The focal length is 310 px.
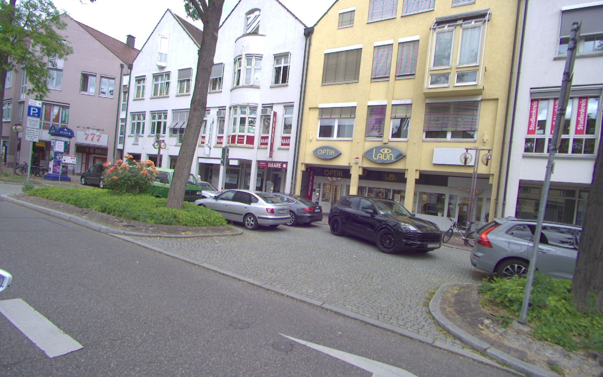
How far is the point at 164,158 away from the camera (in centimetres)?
2754

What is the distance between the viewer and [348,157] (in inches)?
733

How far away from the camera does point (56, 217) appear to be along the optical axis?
8.92 m

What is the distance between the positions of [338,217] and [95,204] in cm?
834

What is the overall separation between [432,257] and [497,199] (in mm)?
6604

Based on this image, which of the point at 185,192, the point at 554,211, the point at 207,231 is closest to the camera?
the point at 207,231

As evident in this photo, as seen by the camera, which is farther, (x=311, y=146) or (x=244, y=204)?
(x=311, y=146)

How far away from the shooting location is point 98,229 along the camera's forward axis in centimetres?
775

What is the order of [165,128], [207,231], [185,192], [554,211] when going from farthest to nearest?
[165,128] > [554,211] > [185,192] > [207,231]

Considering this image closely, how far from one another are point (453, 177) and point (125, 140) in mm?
29657

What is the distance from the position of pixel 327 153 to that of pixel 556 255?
13.5 meters

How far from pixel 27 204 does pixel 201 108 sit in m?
6.74

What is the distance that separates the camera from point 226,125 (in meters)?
23.7

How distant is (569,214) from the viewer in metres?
18.2

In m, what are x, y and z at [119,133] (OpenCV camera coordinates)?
(-19.94, -6.62, 33.62)

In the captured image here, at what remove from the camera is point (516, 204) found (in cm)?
1417

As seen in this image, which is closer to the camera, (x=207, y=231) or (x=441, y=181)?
(x=207, y=231)

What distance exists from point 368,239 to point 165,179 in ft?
32.8

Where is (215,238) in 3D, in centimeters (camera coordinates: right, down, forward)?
(-245, 113, 873)

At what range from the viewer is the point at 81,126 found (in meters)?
33.1

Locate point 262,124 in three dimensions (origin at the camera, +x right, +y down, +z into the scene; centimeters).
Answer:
(-291, -501, 2222)

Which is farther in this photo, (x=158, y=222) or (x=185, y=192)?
(x=185, y=192)

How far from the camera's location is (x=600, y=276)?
4419 millimetres
